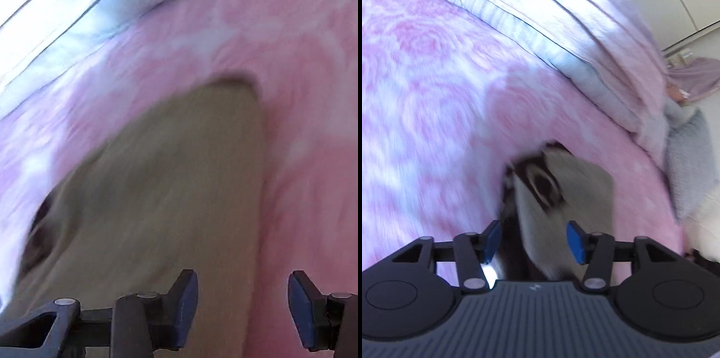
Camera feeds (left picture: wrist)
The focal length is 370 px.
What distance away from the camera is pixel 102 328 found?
0.286 feet

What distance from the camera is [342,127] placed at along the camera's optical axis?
0.770 feet

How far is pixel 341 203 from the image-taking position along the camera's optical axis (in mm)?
215

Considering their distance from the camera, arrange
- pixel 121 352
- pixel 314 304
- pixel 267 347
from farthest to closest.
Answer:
pixel 267 347 → pixel 314 304 → pixel 121 352

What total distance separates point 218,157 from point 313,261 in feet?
0.32

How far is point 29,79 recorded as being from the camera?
0.59 m

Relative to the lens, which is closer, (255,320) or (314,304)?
(314,304)

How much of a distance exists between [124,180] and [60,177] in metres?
0.21

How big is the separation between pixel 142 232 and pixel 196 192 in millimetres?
46

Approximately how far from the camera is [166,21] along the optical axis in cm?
46.5

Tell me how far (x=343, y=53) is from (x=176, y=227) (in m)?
0.19

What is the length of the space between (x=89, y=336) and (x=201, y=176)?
0.573 feet

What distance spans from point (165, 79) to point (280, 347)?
0.978ft

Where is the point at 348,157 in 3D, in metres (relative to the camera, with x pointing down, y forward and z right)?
(-0.014, 0.225, 0.109)

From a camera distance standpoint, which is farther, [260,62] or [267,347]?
[260,62]

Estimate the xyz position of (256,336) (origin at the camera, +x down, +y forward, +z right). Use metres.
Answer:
(0.095, 0.207, 0.044)

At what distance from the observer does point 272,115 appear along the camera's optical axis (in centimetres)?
28.0

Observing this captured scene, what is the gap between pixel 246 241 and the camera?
225mm

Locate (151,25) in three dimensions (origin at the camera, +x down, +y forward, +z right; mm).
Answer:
(-208, 482, -43)

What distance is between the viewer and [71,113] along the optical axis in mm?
498

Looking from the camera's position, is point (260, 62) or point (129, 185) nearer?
point (129, 185)

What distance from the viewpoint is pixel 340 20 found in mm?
287

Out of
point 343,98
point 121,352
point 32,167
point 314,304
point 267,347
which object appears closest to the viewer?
point 121,352
